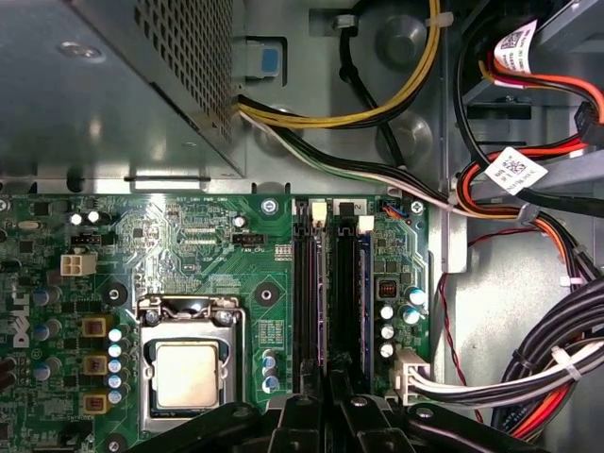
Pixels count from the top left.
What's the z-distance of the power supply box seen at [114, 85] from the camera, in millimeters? Somewhere near 69 mm.
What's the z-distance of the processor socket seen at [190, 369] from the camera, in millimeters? Somewhere near 177 mm.
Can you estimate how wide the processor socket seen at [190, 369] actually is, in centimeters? It measures about 3 cm.
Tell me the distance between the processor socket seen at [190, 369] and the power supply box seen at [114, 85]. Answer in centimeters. Close to 14 cm.
